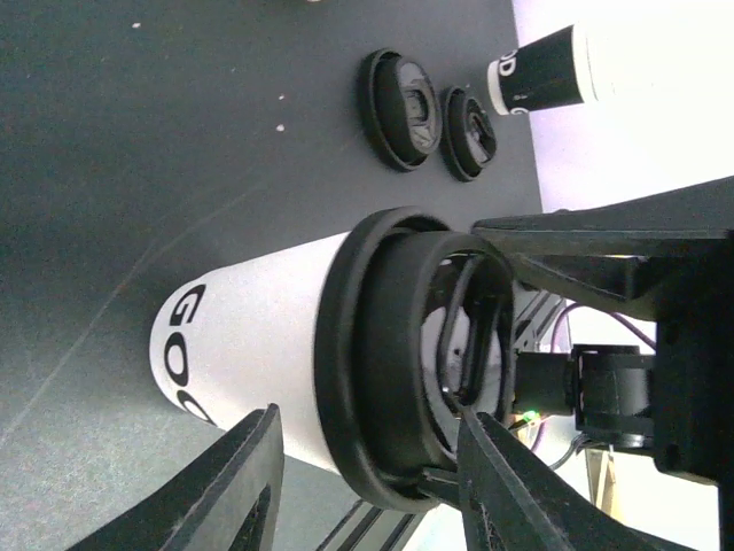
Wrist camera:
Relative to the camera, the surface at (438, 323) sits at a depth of 12 cm.
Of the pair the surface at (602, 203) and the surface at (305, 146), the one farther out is the surface at (602, 203).
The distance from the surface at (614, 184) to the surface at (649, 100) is 12 cm.
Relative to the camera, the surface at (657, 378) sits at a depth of 15 cm.
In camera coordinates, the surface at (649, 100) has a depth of 60 cm.
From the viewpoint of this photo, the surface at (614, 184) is 65 cm away.
